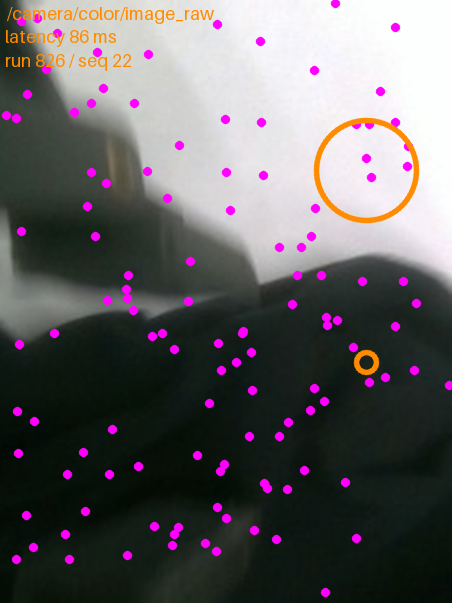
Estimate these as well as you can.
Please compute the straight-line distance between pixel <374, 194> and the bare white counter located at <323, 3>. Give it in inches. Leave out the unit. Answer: 2.1
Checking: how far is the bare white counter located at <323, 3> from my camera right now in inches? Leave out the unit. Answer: 6.2
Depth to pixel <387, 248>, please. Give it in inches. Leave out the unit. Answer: 6.7
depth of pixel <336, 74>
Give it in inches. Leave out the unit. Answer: 6.3
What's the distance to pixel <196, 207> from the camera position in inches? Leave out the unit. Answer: 5.8
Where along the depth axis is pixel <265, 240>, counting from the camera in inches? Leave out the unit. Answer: 6.1
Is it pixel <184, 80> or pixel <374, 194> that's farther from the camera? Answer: pixel <374, 194>
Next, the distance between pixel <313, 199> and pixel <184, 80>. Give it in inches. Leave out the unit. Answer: 1.8
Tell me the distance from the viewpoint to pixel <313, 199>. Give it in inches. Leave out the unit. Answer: 6.3
